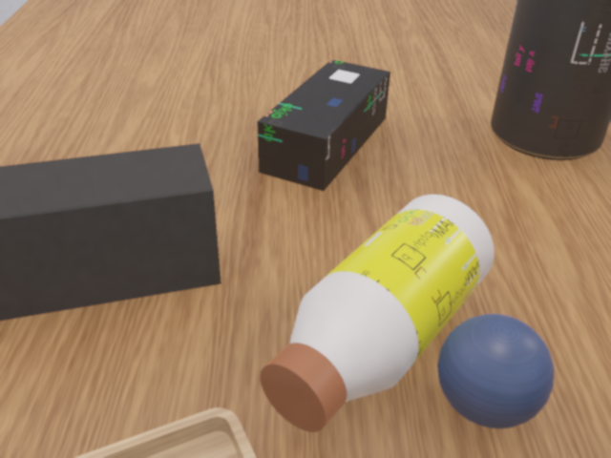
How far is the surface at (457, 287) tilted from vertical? 20 degrees.
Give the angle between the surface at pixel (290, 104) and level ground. 0 degrees.
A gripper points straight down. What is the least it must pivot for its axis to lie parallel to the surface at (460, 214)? 72 degrees.
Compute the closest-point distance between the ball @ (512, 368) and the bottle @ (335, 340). 0.5 centimetres.
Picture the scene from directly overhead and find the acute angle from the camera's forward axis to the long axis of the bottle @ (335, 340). 37 degrees.
